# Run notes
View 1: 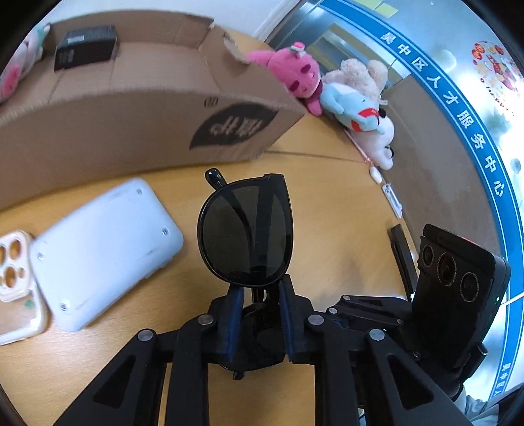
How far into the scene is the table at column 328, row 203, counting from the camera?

29.3 centimetres

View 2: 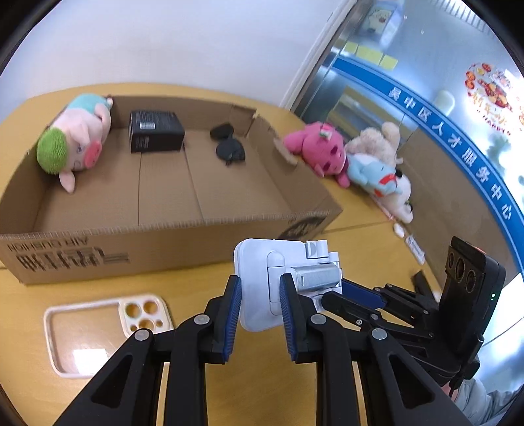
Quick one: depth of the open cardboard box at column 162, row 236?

15.0 centimetres

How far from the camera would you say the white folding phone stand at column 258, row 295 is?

12.5 centimetres

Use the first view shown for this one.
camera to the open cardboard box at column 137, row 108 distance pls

8.8 centimetres

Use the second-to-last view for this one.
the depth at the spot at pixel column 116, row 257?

9.4 centimetres

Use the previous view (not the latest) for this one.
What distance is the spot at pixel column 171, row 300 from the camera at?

12.3 centimetres

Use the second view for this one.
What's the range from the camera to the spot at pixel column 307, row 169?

34.0 centimetres

